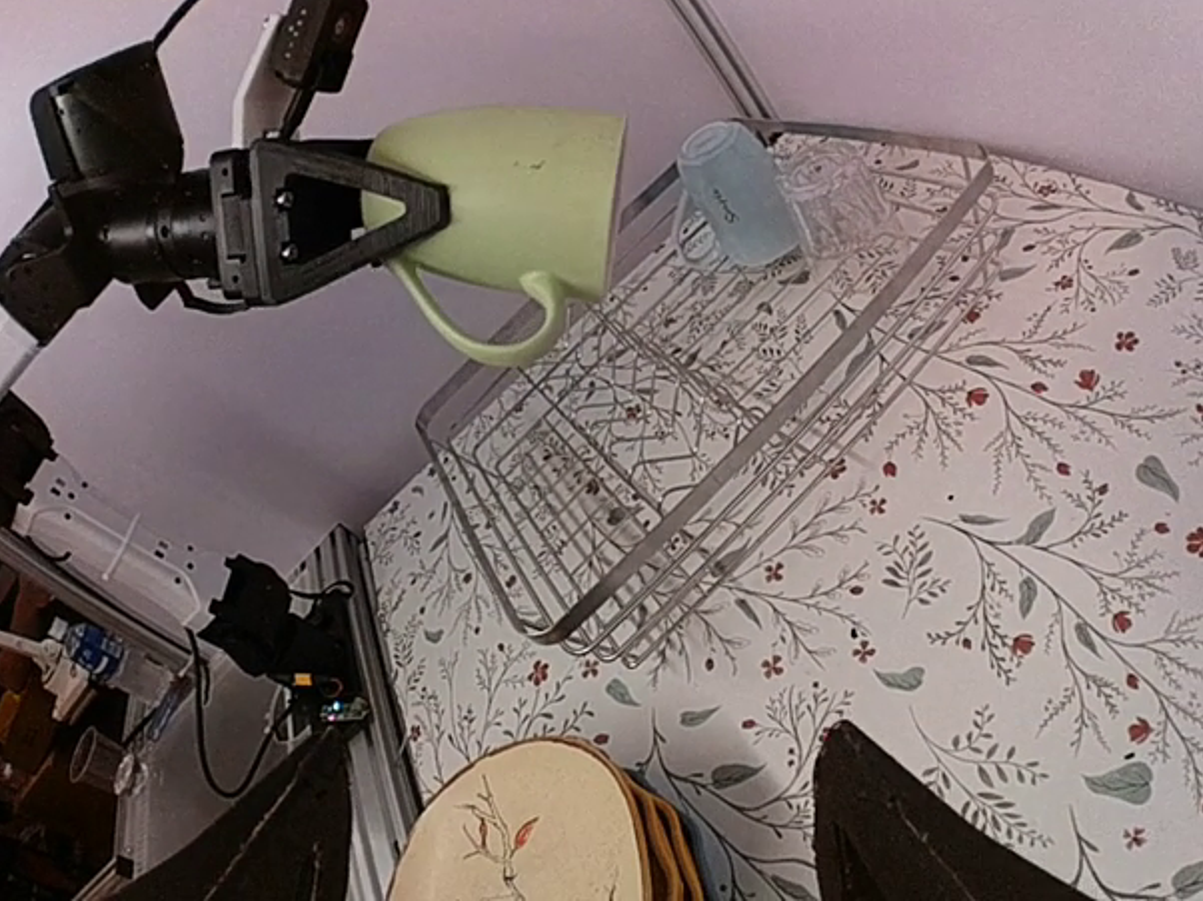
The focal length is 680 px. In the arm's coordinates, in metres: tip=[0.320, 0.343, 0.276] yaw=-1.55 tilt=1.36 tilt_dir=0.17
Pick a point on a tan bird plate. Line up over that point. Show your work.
Tan bird plate: pixel (538, 822)
Going straight down, the gripper lands at: (915, 888)
Offset right in the picture ≈ -0.177 m
Offset up in the picture ≈ 0.070 m
Picture right, in the arm's axes = (cos(yaw), sin(yaw)) = (cos(-1.55), sin(-1.55)) = (0.021, -1.000)
Picture up, in the arm's axes = (-sin(yaw), cos(yaw)) = (1.000, 0.021)
Move = offset right × picture right + offset up × picture up = -0.177 × (0.021, -1.000) + 0.070 × (1.000, 0.021) = (0.066, 0.178) m
Target = tip + move = (0.320, 0.343) + (0.066, 0.178) = (0.386, 0.521) m
Length of the move = √(0.066² + 0.178²) = 0.190 m
Lined up to begin with (within 0.02 m)? 0.190 ≥ 0.02, so no
